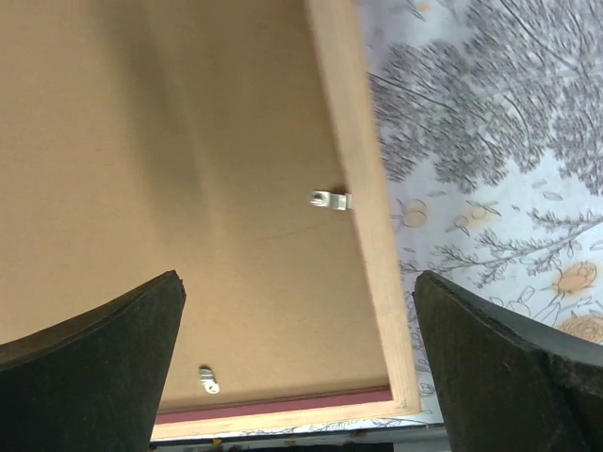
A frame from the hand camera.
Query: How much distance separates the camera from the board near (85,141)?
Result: 189 millimetres.
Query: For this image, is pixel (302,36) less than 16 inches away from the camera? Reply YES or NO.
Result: YES.
